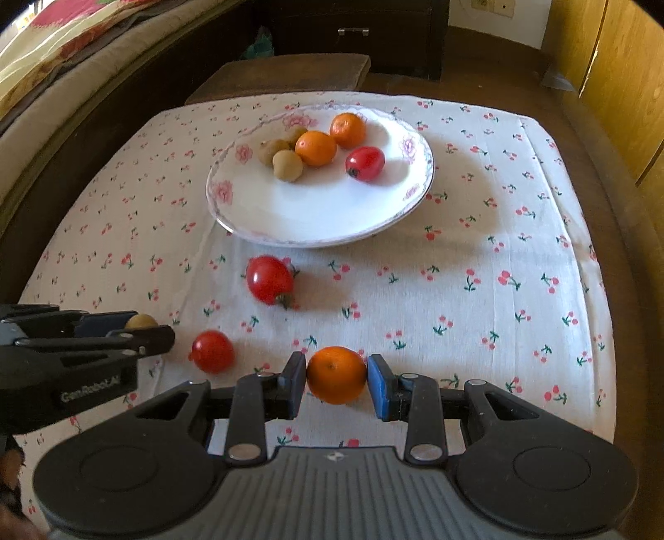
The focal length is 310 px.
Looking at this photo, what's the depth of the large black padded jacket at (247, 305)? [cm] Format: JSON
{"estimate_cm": null}
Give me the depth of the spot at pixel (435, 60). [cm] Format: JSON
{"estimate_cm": 72.6}
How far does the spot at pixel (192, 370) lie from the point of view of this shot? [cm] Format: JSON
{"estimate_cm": 19.2}
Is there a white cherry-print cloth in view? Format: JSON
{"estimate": true}
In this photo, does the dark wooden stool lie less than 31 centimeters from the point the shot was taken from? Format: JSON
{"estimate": false}
